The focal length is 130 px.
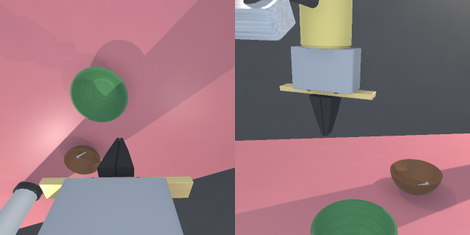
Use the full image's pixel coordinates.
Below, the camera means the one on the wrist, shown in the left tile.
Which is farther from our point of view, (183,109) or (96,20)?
(183,109)

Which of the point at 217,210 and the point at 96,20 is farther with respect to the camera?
the point at 217,210

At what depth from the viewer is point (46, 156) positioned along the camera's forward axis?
1.321 feet

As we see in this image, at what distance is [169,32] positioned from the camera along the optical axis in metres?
0.233

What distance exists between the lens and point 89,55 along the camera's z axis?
263mm

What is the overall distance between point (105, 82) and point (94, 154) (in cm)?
22.0

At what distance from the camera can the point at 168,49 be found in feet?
0.805

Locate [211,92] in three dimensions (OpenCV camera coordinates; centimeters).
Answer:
(22.1, -5.8, 27.8)

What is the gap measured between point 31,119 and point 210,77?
446 mm

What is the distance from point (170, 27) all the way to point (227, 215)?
70.5 centimetres

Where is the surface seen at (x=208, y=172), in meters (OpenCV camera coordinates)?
(0.309, 0.185, 0.399)

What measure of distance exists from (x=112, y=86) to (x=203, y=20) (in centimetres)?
21.3

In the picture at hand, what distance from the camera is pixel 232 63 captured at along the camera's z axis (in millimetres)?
247

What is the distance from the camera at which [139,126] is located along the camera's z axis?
33.3 cm

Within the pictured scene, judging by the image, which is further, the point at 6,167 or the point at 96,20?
the point at 6,167

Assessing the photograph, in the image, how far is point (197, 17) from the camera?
8.61 inches

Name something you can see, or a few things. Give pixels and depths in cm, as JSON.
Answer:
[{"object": "bowl", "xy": [99, 94], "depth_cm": 29.5}, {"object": "bolt", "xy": [78, 156], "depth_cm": 37.9}]

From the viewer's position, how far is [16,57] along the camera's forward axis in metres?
0.275
